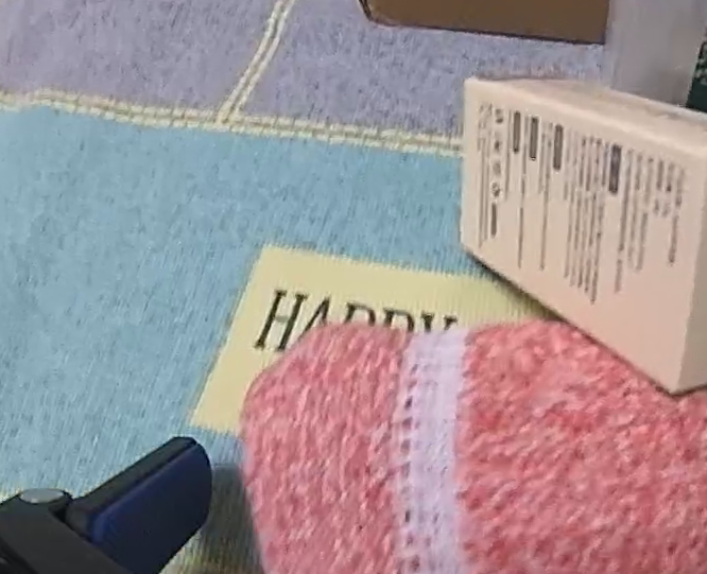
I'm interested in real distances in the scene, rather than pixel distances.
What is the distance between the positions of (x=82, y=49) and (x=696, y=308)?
0.228m

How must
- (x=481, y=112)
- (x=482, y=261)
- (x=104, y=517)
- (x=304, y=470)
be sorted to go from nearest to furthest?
(x=104, y=517), (x=304, y=470), (x=481, y=112), (x=482, y=261)

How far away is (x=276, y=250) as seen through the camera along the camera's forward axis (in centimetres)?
19.8

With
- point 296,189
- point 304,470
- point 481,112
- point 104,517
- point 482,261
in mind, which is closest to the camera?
point 104,517

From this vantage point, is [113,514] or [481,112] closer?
[113,514]

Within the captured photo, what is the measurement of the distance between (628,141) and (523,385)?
0.043 meters

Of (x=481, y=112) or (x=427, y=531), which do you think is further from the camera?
(x=481, y=112)

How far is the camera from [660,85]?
17.7 cm

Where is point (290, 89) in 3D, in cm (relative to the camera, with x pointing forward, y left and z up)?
(23.3, 2.0, 5.9)

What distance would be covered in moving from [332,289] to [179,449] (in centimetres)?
6.7

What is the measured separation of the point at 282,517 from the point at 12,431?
88mm

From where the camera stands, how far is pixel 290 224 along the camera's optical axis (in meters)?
0.202

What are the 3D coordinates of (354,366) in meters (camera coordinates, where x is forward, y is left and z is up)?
(0.134, 0.000, -0.013)

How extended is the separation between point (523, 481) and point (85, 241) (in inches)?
5.61

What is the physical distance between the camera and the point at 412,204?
0.201 meters

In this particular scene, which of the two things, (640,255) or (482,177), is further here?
(482,177)

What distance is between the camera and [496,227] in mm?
165

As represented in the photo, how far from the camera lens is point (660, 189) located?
0.115m

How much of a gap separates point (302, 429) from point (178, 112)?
0.449 feet

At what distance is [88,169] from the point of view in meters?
0.225

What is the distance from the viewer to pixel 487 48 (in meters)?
0.232

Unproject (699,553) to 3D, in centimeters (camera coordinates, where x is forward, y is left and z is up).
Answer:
(10.8, -5.1, -4.1)

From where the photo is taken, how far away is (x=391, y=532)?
117 mm
